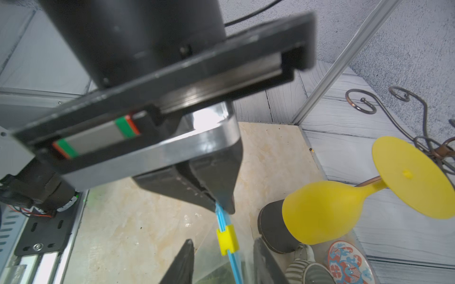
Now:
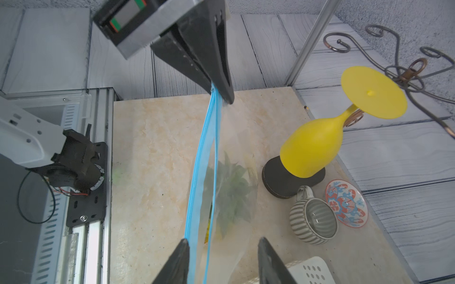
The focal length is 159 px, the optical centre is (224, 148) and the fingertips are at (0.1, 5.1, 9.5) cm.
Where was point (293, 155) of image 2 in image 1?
[299, 218]
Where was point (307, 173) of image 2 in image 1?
[313, 240]
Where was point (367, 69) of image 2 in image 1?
[402, 142]
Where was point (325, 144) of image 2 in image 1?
[342, 214]
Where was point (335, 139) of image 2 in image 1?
[354, 212]
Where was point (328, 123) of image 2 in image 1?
[350, 195]
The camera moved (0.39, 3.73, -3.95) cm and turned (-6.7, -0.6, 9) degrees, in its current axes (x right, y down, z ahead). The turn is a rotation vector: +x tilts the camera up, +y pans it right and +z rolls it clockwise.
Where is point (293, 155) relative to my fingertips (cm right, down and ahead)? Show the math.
Match in image 1: (299, 218)
Lens distortion: small, but non-square pixels can throw off triangulation
Depth ≈ 28.6 cm
Right of the camera ≈ 12.2 cm
Down from the camera ≈ 1.3 cm
Offset = (right, down, depth) − fingertips = (12.2, 1.3, 28.6) − (0.1, 5.1, 9.5) = (12.1, -3.8, 19.1) cm
Would the fingertips close on that exact spot? no
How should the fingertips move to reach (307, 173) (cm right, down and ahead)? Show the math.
Match in image 1: (313, 240)
Lens distortion: small, but non-square pixels can throw off triangulation
Depth ≈ 29.9 cm
Right of the camera ≈ 15.5 cm
Down from the camera ≈ 4.3 cm
Offset = (right, down, depth) − fingertips = (15.5, 4.3, 29.9) − (0.1, 5.1, 9.5) = (15.4, -0.8, 20.4) cm
Would the fingertips close on that exact spot? no
